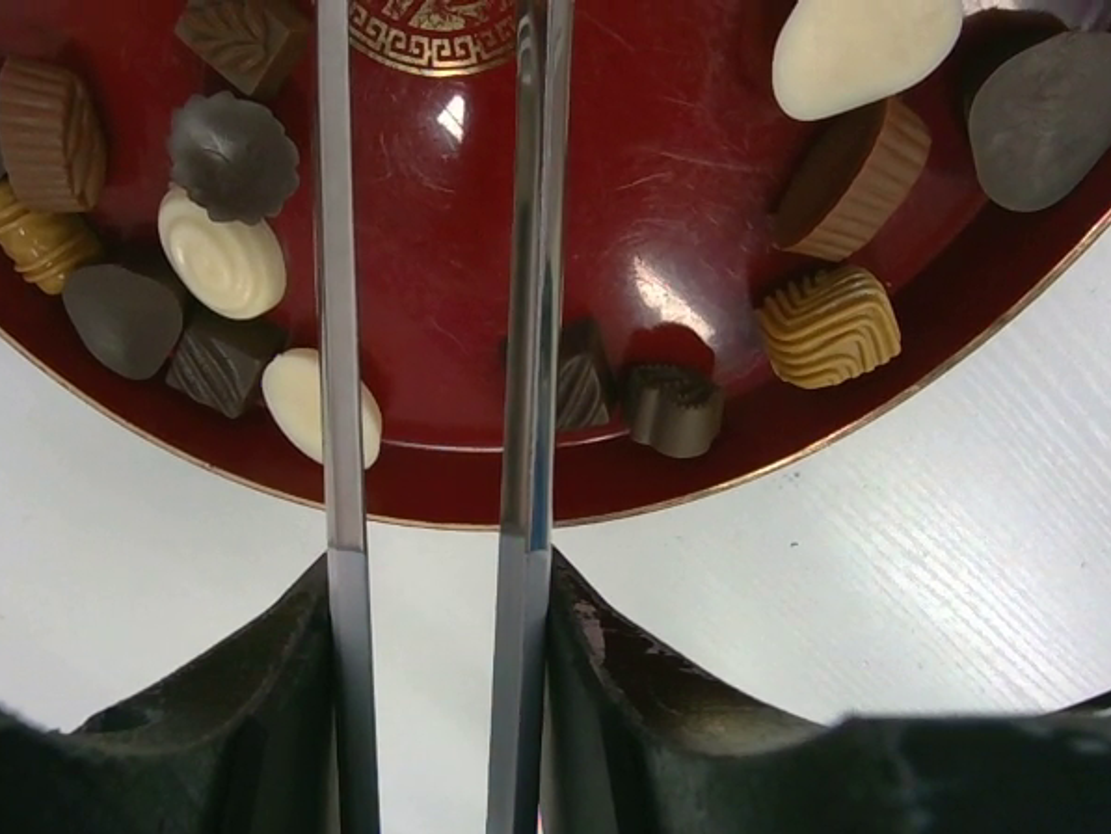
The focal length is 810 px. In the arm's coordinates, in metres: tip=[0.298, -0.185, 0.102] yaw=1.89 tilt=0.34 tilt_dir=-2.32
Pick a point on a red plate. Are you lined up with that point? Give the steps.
Red plate: at (685, 140)
Going straight down, the gripper lands at: (498, 343)
Offset right in the image: about 0.043 m
Offset up in the image: about 0.055 m
Image right, in the arm's axes = (cos(yaw), sin(yaw)) = (cos(1.89), sin(1.89)) = (-0.314, 0.949)
Image up, in the arm's axes = (-sin(yaw), cos(yaw)) = (-0.949, -0.314)
Move = offset right * image right + offset up * image up = 0.043 * (-0.314, 0.949) + 0.055 * (-0.949, -0.314) = (-0.066, 0.024) m
New position = tip + move = (0.298, -0.185) + (-0.066, 0.024) = (0.232, -0.161) m
Length of the move = sqrt((-0.066)^2 + 0.024^2) = 0.070 m
Lined up (within 0.02 m)? 0.070 >= 0.02, so no
